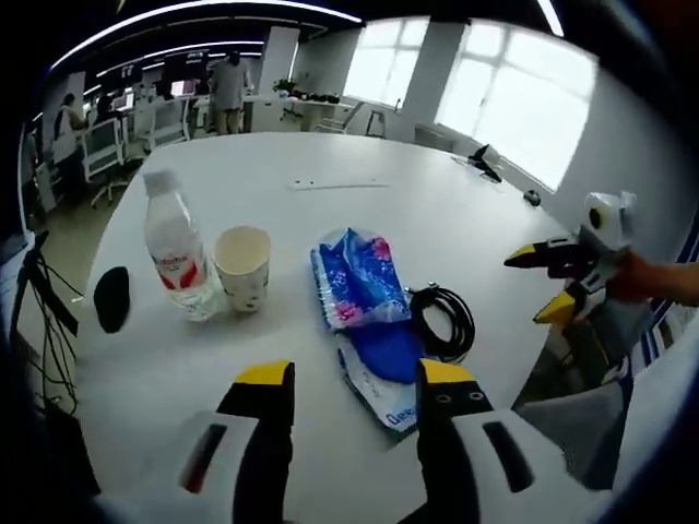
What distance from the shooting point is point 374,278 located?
0.295 meters

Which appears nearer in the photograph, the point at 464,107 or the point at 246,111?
the point at 464,107

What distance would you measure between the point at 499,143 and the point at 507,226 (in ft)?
6.694

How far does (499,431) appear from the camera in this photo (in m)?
0.051

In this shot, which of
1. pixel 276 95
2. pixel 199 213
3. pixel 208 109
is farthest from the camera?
pixel 276 95

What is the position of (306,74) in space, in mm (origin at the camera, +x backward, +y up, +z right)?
(-4633, 5083, -1334)

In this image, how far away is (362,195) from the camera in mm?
540

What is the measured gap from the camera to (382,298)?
0.810 feet

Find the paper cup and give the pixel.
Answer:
(243, 268)

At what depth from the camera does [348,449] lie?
0.541 ft

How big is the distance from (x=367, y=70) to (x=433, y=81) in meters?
1.642

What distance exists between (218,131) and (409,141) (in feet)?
7.074

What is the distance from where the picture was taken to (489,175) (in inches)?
55.05

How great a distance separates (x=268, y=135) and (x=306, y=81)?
5.928 metres

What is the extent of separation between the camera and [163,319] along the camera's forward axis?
202 mm

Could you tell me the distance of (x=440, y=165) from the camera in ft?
3.549

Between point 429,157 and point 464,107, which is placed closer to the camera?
point 429,157

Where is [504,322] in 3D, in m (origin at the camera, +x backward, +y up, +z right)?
(-0.334, -0.107, 0.261)
